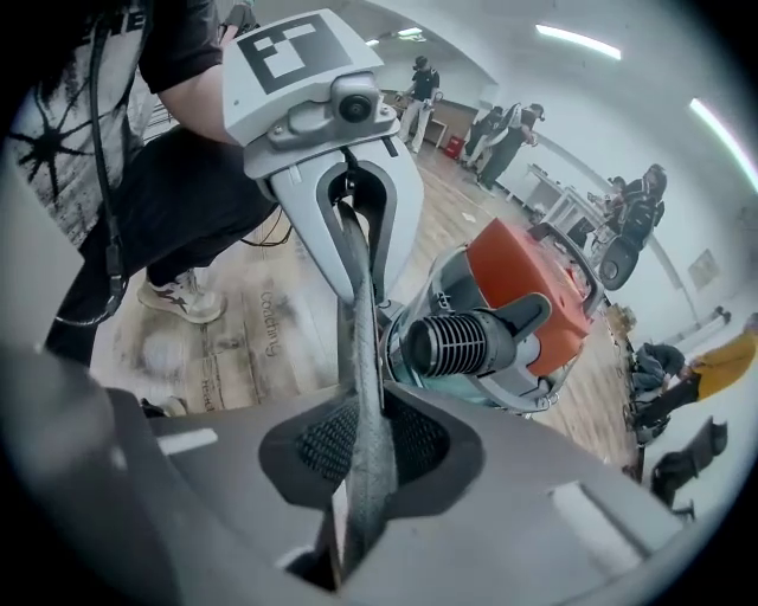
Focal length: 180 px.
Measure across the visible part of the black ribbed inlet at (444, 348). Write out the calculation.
Actual span ≈ 4.6 cm
Edge pixels: (442, 316), (446, 374)
Span in the image = √((446 − 442)² + (374 − 316)²) = 58 px
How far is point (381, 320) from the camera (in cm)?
47.9
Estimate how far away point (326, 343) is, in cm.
48.1
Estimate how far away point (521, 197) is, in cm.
287.3
